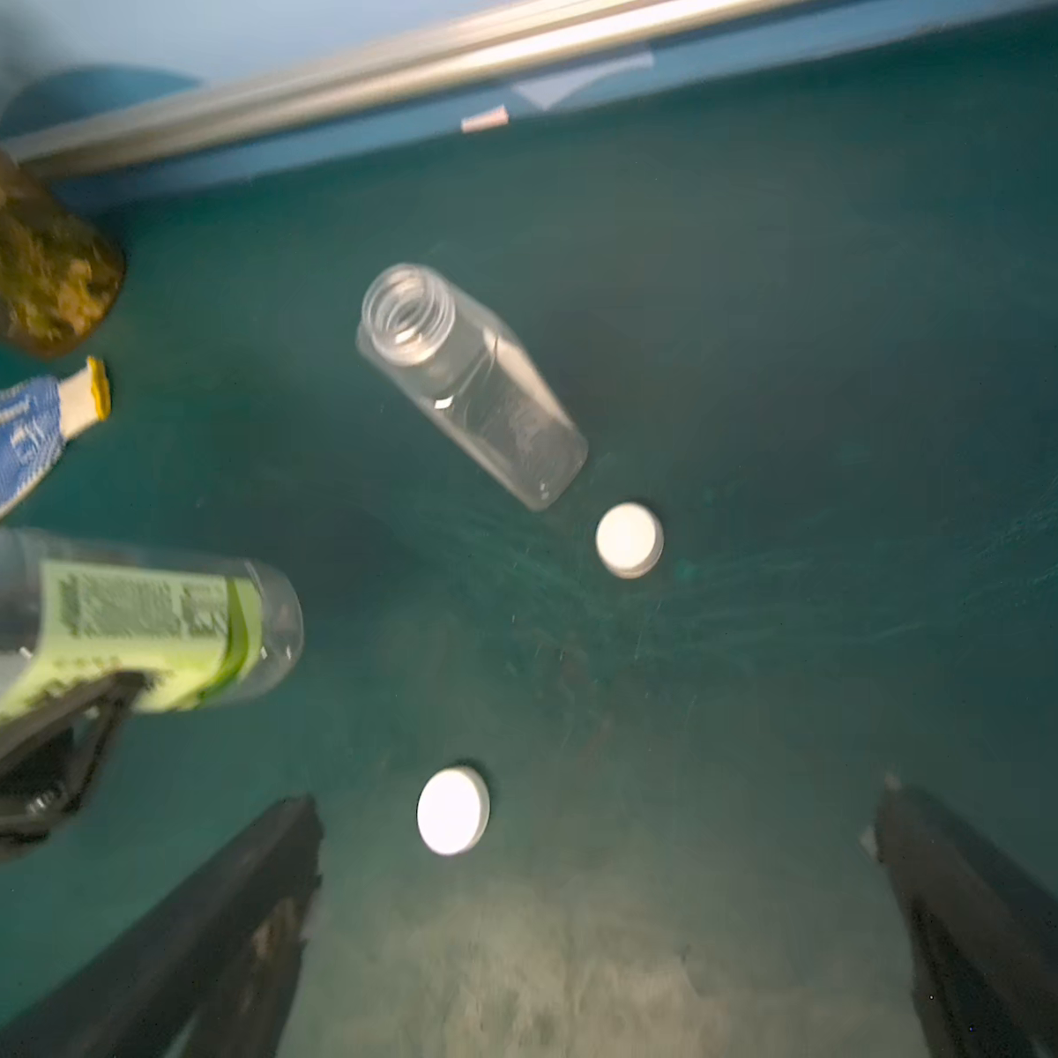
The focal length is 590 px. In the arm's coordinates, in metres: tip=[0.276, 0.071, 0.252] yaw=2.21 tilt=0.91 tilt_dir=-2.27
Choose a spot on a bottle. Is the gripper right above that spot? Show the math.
Bottle: pixel (438, 343)
Where the gripper would land: (733, 794)
Gap right in the image ≈ -0.106 m
Gap up in the image ≈ 0.177 m
Image right, in the arm's axes = (cos(yaw), sin(yaw)) = (cos(2.21), sin(2.21)) = (-0.597, 0.803)
Image up, in the arm's axes = (-sin(yaw), cos(yaw)) = (-0.803, -0.597)
Move = gap right × image right + gap up × image up = -0.106 × (-0.597, 0.803) + 0.177 × (-0.803, -0.597) = (-0.079, -0.191) m
Target = tip + move = (0.276, 0.071) + (-0.079, -0.191) = (0.197, -0.120) m
Distance to move = √((-0.079)² + (-0.191)²) = 0.207 m
Lined up (within 0.02 m)? 0.207 ≥ 0.02, so no
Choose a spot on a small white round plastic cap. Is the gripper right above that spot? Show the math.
Small white round plastic cap: pixel (456, 795)
Where the gripper would land: (733, 794)
Gap right in the image ≈ -0.160 m
Gap up in the image ≈ -0.003 m
Image right, in the arm's axes = (cos(yaw), sin(yaw)) = (cos(2.21), sin(2.21)) = (-0.597, 0.803)
Image up, in the arm's axes = (-sin(yaw), cos(yaw)) = (-0.803, -0.597)
Move = gap right × image right + gap up × image up = -0.160 × (-0.597, 0.803) + (-0.003) × (-0.803, -0.597) = (0.098, -0.127) m
Target = tip + move = (0.276, 0.071) + (0.098, -0.127) = (0.374, -0.056) m
Distance to move = √(0.098² + (-0.127)²) = 0.160 m
Lined up (within 0.02 m)? 0.160 ≥ 0.02, so no
